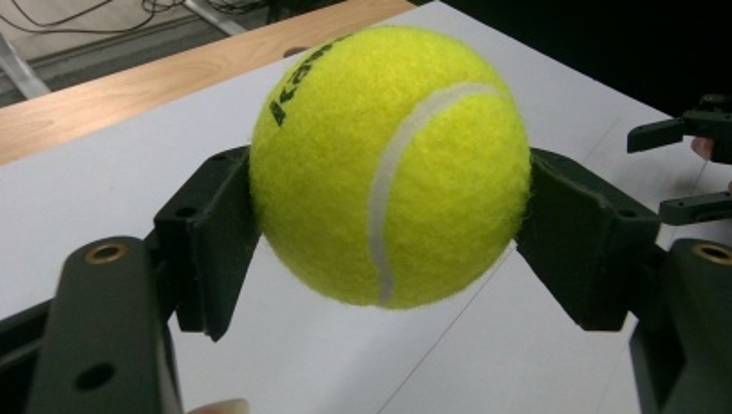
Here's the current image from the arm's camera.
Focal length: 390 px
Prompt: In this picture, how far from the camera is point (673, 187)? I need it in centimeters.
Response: 38.3 cm

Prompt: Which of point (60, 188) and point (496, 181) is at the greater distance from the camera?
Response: point (60, 188)

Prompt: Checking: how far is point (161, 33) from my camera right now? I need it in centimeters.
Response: 174.1 cm

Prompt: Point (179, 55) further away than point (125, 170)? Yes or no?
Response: yes

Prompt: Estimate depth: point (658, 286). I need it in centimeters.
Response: 7.2 cm

